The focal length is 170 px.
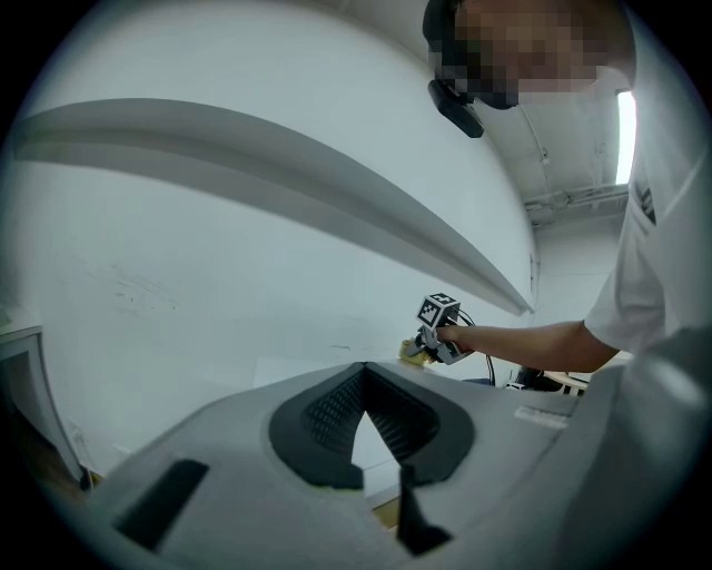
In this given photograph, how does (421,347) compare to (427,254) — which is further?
(427,254)

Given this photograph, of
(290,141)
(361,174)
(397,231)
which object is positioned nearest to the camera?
(290,141)

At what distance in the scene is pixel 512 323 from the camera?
165.0cm

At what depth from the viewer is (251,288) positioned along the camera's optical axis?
40.9 cm

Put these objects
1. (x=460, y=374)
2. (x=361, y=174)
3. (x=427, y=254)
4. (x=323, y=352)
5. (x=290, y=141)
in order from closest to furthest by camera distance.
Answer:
(x=290, y=141) < (x=361, y=174) < (x=323, y=352) < (x=427, y=254) < (x=460, y=374)

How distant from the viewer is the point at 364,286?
58.5 cm

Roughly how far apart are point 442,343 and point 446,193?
0.562m

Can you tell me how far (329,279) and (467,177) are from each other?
835mm

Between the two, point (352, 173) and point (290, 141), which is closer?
point (290, 141)

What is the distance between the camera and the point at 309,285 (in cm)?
49.0

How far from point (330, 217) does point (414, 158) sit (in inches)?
13.99

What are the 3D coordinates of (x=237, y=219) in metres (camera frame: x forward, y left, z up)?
(0.391, 0.333, 0.178)

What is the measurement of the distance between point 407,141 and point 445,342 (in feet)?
2.097

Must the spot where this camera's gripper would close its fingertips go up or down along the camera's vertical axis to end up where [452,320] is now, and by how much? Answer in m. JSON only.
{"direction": "down", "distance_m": 0.035}

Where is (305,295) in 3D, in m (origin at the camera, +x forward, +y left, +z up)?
(0.482, 0.154, -0.034)

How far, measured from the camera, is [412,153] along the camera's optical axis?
47.7 cm

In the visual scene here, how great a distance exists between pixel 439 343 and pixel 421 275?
445 millimetres

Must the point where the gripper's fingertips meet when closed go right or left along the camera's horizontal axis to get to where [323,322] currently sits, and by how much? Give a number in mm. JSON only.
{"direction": "left", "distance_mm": 114}

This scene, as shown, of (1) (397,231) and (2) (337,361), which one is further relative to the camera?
(1) (397,231)

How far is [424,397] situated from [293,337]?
0.462m

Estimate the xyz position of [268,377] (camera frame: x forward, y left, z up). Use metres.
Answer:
(0.413, 0.256, -0.270)

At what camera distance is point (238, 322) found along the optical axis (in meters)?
0.386

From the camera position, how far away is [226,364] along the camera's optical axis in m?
0.359

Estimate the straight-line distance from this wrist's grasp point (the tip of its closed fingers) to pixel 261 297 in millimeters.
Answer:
412

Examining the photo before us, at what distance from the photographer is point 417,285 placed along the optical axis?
0.722m

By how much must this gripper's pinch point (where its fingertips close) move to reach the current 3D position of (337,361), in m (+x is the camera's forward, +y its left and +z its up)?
(0.412, 0.074, -0.201)

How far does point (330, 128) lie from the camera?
13.37 inches
